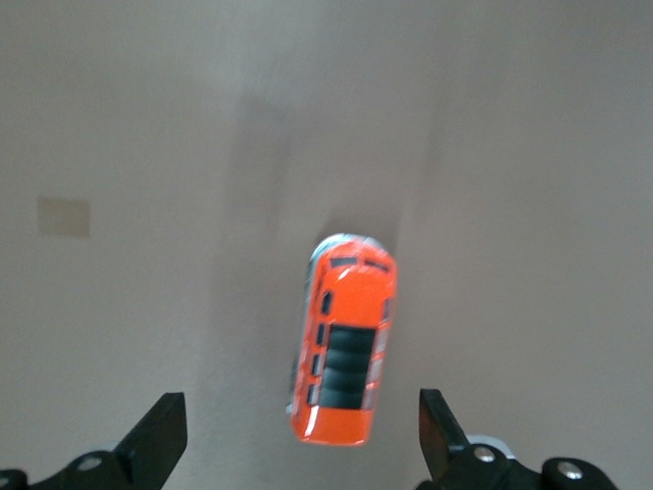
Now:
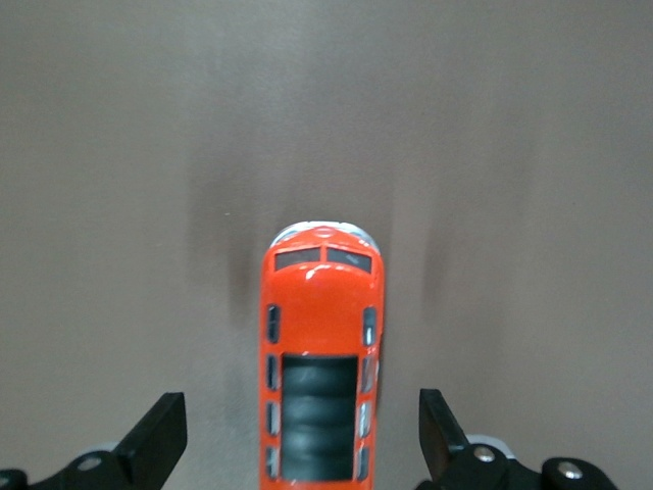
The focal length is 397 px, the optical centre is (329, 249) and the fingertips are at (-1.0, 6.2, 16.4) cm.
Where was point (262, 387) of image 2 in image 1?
[312, 343]
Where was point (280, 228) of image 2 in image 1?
[321, 236]
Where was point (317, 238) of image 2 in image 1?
[355, 249]
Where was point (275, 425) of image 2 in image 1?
[318, 369]
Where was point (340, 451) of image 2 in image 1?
[357, 389]
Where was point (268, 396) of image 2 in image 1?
[316, 350]
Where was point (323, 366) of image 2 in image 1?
[354, 332]
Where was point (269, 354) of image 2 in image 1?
[320, 322]
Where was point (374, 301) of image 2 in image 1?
[390, 295]
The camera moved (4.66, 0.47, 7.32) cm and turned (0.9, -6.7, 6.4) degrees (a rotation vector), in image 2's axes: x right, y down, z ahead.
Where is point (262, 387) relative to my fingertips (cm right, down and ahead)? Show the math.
Same point in image 1: (312, 343)
Lens distortion: small
With the camera's turn undone = (312, 343) rotated by (-0.9, 6.7, -6.4) degrees = (369, 349)
Disparity in x = 369 - 262 = 107 px
Pixels from centre = 369 - 329 = 40 px
Depth = (focal length * move right - pixels from centre * move ahead) / disparity = (397 * 4.66 - 40 * 7.32) / 107 = (1850.02 - 292.8) / 107 = 1557.22 / 107 = 14.6 cm
Right of the camera = (x - centre x) * depth / focal length = (262 - 329) * 14.6 / 397 = -2.5 cm
Down from the camera = (y - centre y) * depth / focal length = (387 - 249) * 14.6 / 397 = 5.1 cm
From the fingertips = (right, down, depth) - fingertips = (-2.5, 5.1, 14.6) - (-1.0, 6.2, 16.4) = (-1.5, -1.1, -1.8) cm
Between the fingers? maybe
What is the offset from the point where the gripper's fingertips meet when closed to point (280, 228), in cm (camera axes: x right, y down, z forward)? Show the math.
Same point in image 1: (321, 236)
Lens distortion: small
With the camera's turn undone = (321, 236) rotated by (-0.9, 6.7, -6.4) degrees = (366, 241)
Disparity in x = 366 - 280 = 86 px
Pixels from centre = 366 - 329 = 37 px
Depth = (focal length * move right - pixels from centre * move ahead) / disparity = (397 * 4.66 - 37 * 7.32) / 86 = (1850.02 - 270.84) / 86 = 1579.18 / 86 = 18.4 cm
Right of the camera = (x - centre x) * depth / focal length = (280 - 329) * 18.4 / 397 = -2.3 cm
Down from the camera = (y - centre y) * depth / focal length = (228 - 249) * 18.4 / 397 = -1.0 cm
From the fingertips = (right, down, depth) - fingertips = (-2.3, -1.0, 18.4) - (-1.0, 6.2, 16.4) = (-1.3, -7.2, 2.0) cm
Between the fingers? no
